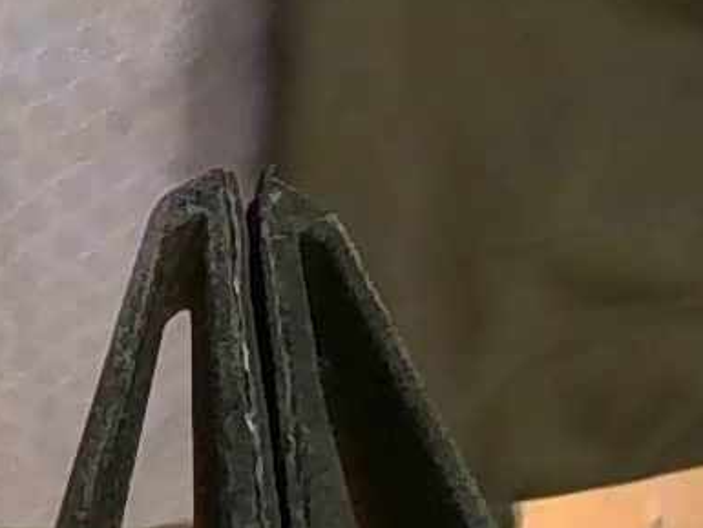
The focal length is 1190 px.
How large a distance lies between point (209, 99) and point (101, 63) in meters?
0.02

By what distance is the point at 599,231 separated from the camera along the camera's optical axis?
0.721 ft

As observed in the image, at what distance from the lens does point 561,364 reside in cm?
23.2

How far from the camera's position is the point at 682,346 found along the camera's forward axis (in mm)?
240

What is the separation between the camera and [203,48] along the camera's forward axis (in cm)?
19.7

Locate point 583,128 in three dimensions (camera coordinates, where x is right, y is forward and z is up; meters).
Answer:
(0.038, 0.212, 0.023)

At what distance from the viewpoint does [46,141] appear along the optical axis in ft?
0.62

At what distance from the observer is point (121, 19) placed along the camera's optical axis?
0.19m

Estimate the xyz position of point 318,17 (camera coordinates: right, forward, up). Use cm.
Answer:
(-0.6, 19.0, 3.9)

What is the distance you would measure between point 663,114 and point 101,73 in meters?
0.10

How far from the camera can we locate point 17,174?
19.0 cm

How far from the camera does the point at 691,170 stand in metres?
0.22

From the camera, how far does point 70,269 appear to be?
8.00 inches

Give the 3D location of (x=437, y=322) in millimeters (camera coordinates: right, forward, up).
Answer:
(14, 217, -10)
